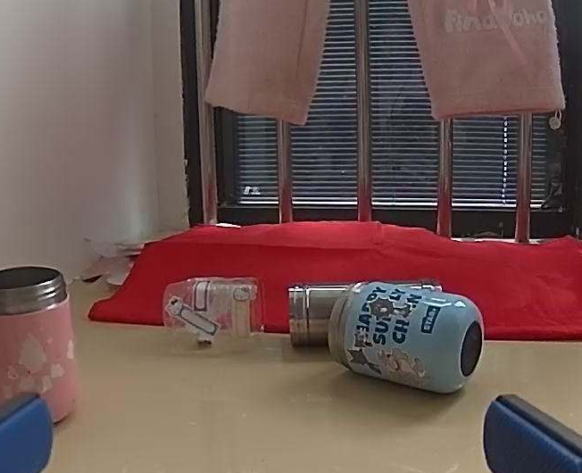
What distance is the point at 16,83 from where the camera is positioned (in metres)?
0.765

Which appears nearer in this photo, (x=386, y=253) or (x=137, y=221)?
(x=386, y=253)

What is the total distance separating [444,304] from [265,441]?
0.177 m

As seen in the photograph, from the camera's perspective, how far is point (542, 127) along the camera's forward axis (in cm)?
105.5

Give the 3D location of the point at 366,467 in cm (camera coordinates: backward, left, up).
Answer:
(-42.8, -5.1, -15.5)

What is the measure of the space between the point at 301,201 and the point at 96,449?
2.427 ft

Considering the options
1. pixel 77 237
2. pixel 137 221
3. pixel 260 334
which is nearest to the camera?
pixel 260 334

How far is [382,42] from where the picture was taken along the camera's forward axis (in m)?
1.047

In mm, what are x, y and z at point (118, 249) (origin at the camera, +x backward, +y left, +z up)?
(-1018, 270, -20)

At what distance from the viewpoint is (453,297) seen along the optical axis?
0.528m

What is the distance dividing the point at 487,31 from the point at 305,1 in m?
0.270

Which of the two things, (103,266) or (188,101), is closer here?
(103,266)

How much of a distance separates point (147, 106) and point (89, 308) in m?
0.533

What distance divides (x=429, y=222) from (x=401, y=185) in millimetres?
81

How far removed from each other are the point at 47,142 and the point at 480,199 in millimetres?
715

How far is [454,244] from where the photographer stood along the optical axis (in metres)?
0.957

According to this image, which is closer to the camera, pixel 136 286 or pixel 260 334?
pixel 260 334

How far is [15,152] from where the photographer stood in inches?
30.46

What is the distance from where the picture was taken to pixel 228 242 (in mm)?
894

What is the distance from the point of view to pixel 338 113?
109.7 cm

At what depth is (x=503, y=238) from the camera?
112.2cm

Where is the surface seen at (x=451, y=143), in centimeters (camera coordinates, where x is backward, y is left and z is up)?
(-102.4, -25.3, 14.7)

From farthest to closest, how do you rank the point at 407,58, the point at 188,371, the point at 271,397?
the point at 407,58, the point at 188,371, the point at 271,397
